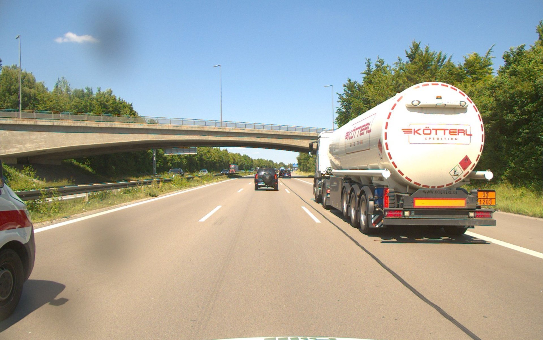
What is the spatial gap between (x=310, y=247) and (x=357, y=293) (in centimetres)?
342

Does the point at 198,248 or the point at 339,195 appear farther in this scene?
the point at 339,195

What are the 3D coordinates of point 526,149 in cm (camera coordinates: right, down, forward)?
(1307, -90, 2379)

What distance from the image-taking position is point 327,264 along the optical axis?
7623 millimetres

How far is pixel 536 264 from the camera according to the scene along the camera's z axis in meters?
7.68

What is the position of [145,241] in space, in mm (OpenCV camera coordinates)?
(-2777, 1508, 9744)

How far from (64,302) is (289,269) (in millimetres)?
3259

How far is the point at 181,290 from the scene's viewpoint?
5.85m

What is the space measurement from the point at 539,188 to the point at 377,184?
14.9 metres

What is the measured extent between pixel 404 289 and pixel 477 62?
3401 centimetres

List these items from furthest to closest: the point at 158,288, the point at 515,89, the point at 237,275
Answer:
1. the point at 515,89
2. the point at 237,275
3. the point at 158,288

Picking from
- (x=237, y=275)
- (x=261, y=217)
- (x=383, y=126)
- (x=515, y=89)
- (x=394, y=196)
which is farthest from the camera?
(x=515, y=89)

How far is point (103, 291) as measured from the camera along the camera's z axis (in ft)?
18.9

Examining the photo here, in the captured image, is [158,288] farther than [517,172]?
No

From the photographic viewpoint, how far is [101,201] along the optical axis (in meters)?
21.1

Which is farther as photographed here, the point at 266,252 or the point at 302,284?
the point at 266,252

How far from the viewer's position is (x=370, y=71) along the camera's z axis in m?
61.3

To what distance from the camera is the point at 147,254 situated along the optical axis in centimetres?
832

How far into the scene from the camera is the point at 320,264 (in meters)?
7.57

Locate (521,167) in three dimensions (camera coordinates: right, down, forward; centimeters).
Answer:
(1328, -2, 2468)

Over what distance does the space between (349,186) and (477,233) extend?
4234 mm

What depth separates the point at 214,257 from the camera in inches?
316

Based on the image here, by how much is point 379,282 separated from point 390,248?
311 centimetres
